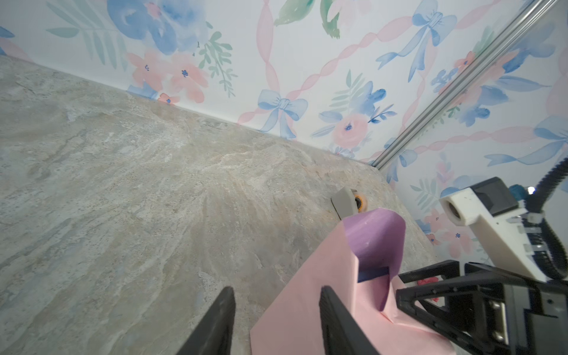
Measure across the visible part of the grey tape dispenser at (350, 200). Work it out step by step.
Physical size ~ 6.9 cm
Endpoints: (334, 206), (363, 196)
Size in the image = sqrt((363 - 334)**2 + (206 - 196)**2) = 31 px
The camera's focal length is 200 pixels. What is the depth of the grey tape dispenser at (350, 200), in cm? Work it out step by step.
Depth = focal length * physical size / size in the image = 200 * 6.9 / 31 = 44.5 cm
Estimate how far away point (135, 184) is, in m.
0.28
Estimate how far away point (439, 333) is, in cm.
17.2
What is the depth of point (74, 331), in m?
0.17
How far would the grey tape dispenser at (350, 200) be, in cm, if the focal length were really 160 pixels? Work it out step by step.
Depth = focal length * physical size / size in the image = 160 * 6.9 / 31 = 35.6 cm
